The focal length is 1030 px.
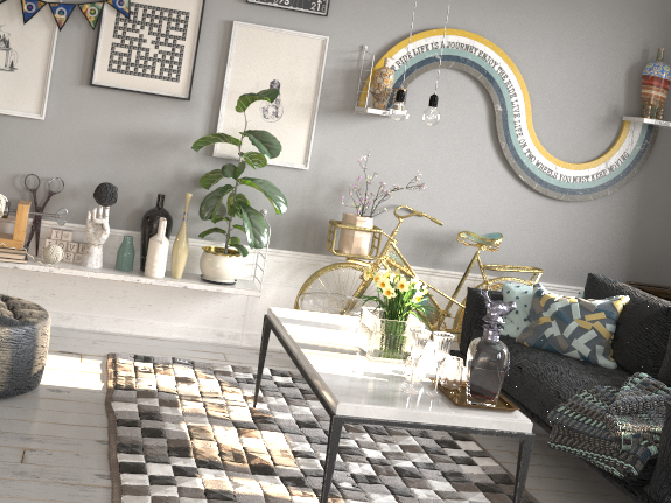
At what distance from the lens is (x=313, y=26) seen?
6.02 metres

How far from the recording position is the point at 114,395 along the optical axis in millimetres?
4859

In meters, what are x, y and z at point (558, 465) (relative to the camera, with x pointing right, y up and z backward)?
(1.03, -0.98, -5.00)

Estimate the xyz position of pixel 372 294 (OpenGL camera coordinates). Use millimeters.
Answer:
(226, -257, -6389)

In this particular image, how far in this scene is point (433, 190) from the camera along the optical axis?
20.9 ft

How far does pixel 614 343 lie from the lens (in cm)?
537

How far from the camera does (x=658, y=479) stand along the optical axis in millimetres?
3994

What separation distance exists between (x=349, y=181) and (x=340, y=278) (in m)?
0.59

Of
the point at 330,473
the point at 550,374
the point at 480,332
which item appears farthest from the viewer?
the point at 480,332

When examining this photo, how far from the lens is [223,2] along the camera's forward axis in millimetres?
5880

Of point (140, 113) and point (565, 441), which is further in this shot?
point (140, 113)

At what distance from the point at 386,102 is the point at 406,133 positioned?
0.29m

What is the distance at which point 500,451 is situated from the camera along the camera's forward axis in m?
5.06

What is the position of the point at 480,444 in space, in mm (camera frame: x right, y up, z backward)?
(689, -909, -5120)

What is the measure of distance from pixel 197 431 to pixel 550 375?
1.70m

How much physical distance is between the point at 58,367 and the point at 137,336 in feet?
2.85

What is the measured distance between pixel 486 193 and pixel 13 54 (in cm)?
295

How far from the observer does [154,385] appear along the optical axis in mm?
5074

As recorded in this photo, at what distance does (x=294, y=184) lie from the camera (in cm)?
616

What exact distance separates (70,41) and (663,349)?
140 inches

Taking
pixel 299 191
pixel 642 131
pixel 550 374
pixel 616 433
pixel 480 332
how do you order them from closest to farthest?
1. pixel 616 433
2. pixel 550 374
3. pixel 480 332
4. pixel 299 191
5. pixel 642 131

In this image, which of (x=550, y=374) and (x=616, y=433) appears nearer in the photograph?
(x=616, y=433)

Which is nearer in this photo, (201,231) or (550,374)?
(550,374)
